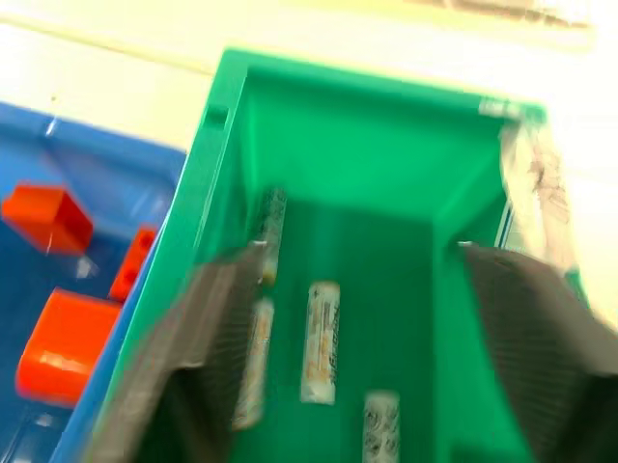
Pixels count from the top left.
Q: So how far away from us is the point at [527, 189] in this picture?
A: The range from the camera to the point at [527, 189] is 5.4 in.
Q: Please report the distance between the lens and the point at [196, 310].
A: The range from the camera to the point at [196, 310] is 2.6 in.
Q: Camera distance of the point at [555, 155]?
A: The distance between the lens and the point at [555, 155] is 5.6 in.
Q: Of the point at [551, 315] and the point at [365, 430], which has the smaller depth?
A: Between the point at [551, 315] and the point at [365, 430], the lens is nearest to the point at [551, 315].
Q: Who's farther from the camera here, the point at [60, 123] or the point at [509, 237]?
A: Of the point at [60, 123] and the point at [509, 237], the one with the larger depth is the point at [60, 123].
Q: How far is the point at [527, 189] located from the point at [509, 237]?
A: Taking depth into account, the point at [527, 189] and the point at [509, 237] are 0.7 in apart.
